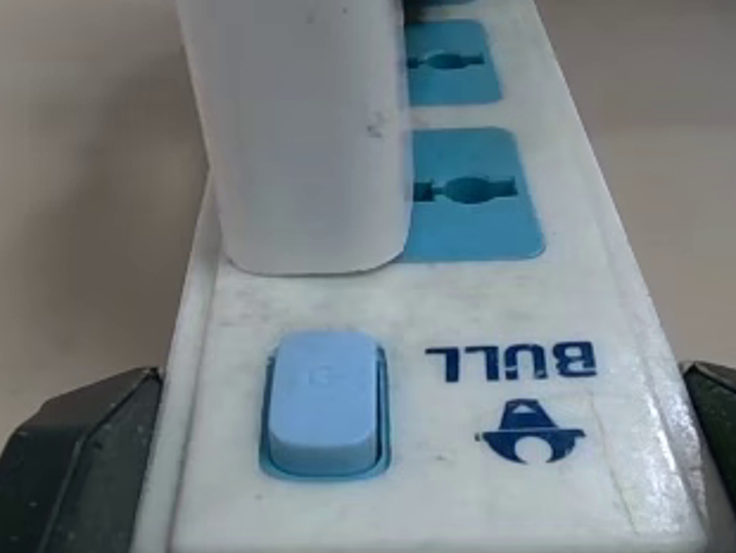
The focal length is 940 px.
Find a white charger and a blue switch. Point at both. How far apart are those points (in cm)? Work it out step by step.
White charger: at (293, 41), depth ≈ 9.5 cm
Blue switch: at (321, 404), depth ≈ 9.5 cm
Difference across the image ≈ 3.7 cm
Depth difference = 9.5 − 9.5 = 0.0 cm
Total distance = √(difference across the image² + depth difference²) = √(3.7² + 0.0²) = 3.7 cm
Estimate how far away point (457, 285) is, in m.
0.113
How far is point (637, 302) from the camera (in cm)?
11.0
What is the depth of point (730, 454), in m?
0.090
